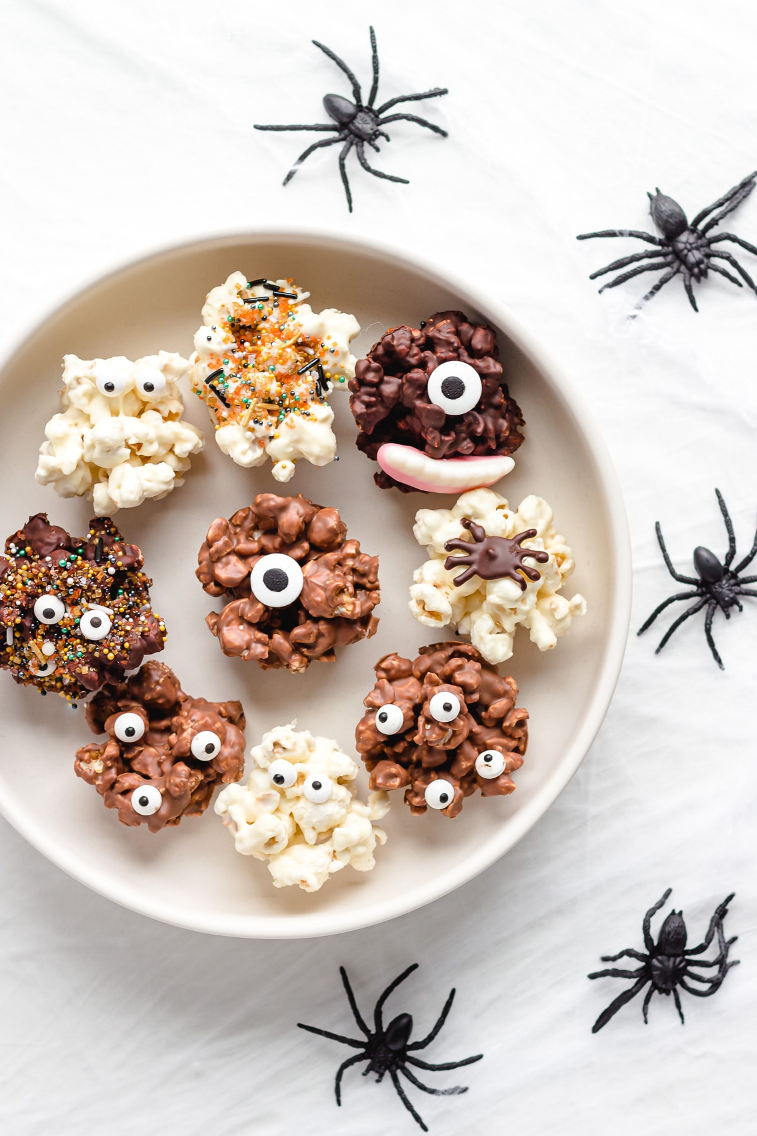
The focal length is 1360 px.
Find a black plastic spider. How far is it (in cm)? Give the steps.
Location: (357, 123)
Edges: (285, 177), (444, 86)
Span in pixels = √((444 - 285)² + (177 - 86)²) = 183 px
True span ≈ 6.8 cm
Distance = focal length × true span / span in pixels = 1360 × 6.8 / 183 = 50.5 cm
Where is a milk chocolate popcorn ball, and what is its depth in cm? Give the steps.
Location: (287, 582)
Edges: (212, 525), (360, 639)
Span in pixels = √((360 - 212)² + (639 - 525)²) = 187 px
True span ≈ 6.4 cm
Distance = focal length × true span / span in pixels = 1360 × 6.4 / 187 = 46.5 cm
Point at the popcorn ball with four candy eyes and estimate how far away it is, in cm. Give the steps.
Location: (441, 727)
Edges: (369, 695), (521, 763)
Span in pixels = √((521 - 369)² + (763 - 695)²) = 167 px
True span ≈ 5.8 cm
Distance = focal length × true span / span in pixels = 1360 × 5.8 / 167 = 47.2 cm
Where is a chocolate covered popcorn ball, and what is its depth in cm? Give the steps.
Location: (270, 373)
Edges: (257, 282), (288, 479)
Span in pixels = √((288 - 257)² + (479 - 282)²) = 199 px
True span ≈ 6.9 cm
Distance = focal length × true span / span in pixels = 1360 × 6.9 / 199 = 47.2 cm
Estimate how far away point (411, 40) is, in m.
0.51
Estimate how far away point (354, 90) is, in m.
0.51
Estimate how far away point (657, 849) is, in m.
0.52
